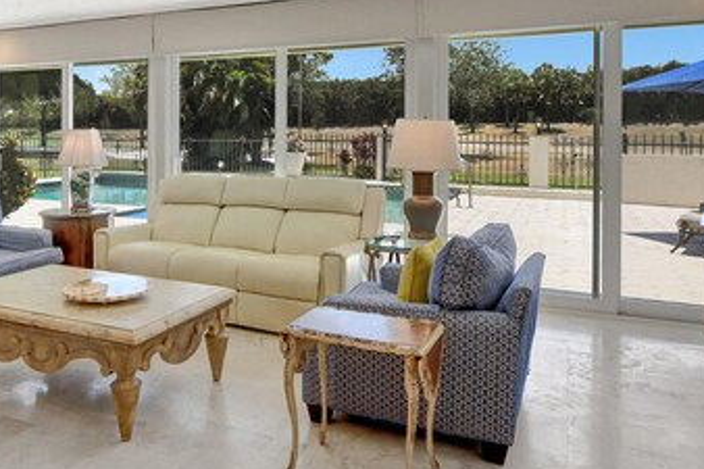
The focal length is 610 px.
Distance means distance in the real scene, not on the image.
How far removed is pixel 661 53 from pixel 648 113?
427mm

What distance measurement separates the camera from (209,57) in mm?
5533

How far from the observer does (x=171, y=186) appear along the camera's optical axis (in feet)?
16.7

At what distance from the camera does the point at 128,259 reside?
14.4ft

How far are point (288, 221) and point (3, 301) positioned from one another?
7.19 feet

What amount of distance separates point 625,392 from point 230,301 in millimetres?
2045

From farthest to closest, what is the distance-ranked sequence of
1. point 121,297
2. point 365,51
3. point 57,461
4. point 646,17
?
point 365,51 > point 646,17 > point 121,297 > point 57,461

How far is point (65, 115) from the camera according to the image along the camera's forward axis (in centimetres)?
616

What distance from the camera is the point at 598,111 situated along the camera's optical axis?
458cm

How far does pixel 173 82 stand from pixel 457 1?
275 cm

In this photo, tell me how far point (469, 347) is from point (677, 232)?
2.81 m

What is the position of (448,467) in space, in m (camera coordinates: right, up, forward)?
(0.35, -0.88, 2.57)

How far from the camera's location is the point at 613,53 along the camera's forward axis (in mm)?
4438

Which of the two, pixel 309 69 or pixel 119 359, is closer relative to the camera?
pixel 119 359

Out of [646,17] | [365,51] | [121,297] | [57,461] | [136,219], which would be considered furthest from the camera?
[136,219]

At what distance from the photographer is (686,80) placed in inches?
174

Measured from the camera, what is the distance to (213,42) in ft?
17.4

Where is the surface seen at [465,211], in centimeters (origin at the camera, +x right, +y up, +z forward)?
(88, 21, 506)

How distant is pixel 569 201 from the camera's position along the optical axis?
480 centimetres

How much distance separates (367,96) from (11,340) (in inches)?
130

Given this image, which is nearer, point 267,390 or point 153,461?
point 153,461

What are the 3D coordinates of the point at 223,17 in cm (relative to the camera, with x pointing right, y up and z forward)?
(-117, 196, 523)

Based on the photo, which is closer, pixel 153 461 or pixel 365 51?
pixel 153 461
